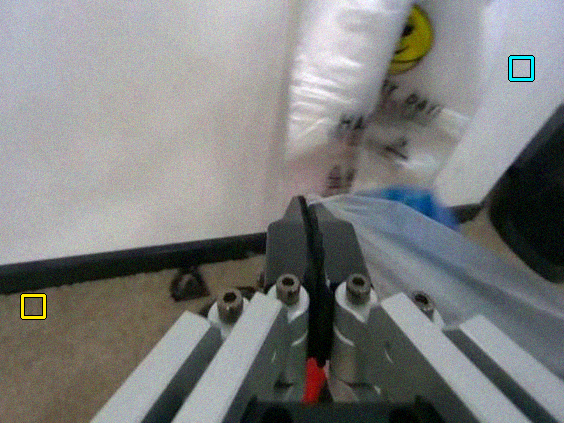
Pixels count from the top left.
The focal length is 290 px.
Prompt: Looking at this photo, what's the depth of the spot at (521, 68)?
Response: 47.8 centimetres

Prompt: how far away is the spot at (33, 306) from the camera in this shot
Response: 44.5 centimetres

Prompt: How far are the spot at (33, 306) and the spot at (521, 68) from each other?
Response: 84.7 centimetres

